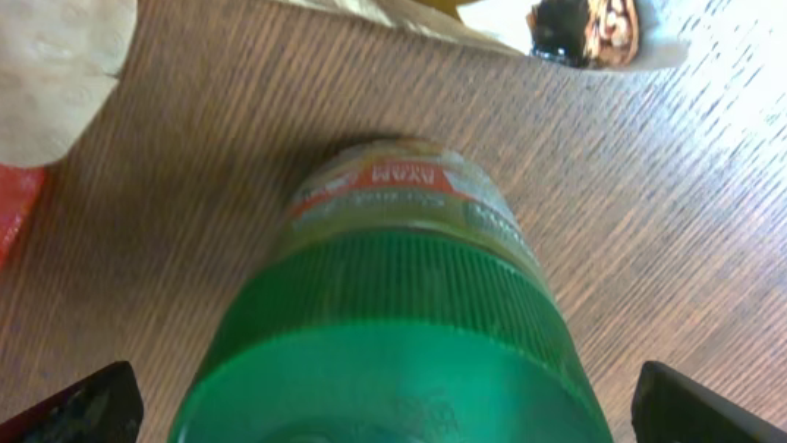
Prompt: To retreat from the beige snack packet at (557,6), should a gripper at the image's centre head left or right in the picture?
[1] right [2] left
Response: 2

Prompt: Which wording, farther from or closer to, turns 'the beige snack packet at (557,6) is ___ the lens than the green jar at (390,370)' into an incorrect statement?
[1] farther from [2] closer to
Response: 2

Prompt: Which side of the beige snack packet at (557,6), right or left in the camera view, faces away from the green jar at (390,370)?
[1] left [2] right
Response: 2

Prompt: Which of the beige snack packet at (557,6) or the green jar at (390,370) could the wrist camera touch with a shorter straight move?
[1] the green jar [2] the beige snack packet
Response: 1

